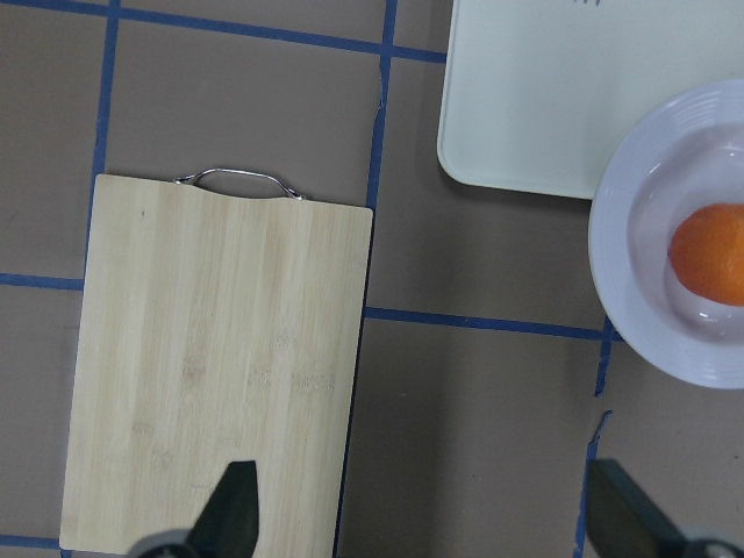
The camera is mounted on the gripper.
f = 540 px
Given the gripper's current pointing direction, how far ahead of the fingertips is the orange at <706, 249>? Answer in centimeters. 23.0 centimeters
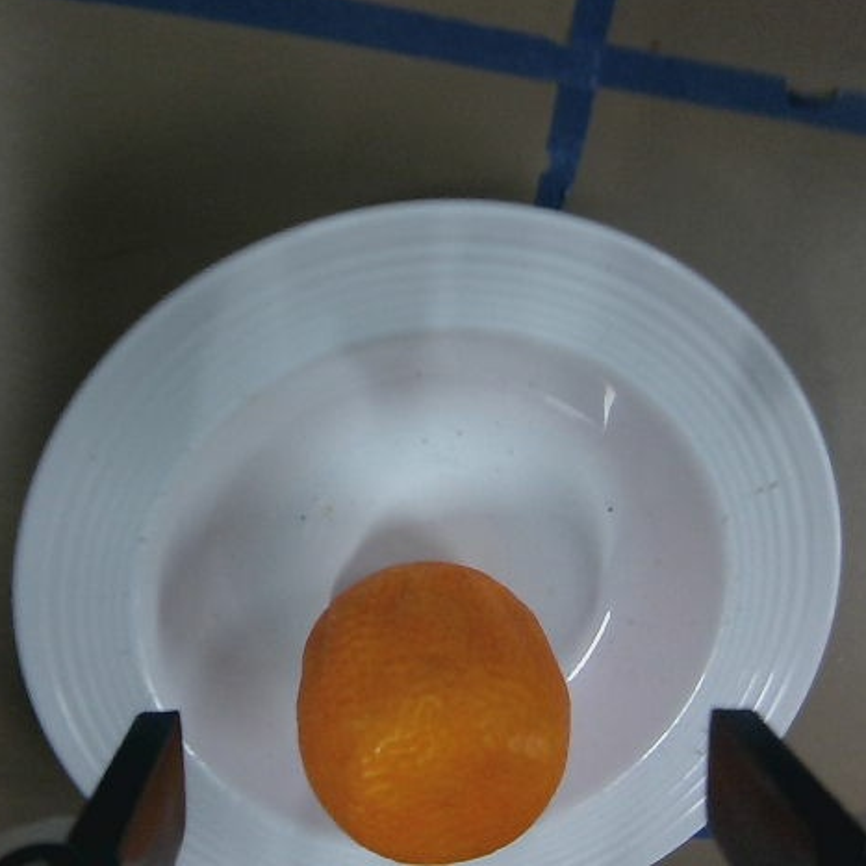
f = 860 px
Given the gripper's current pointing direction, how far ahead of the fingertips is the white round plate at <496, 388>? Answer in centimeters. 8.0 centimeters
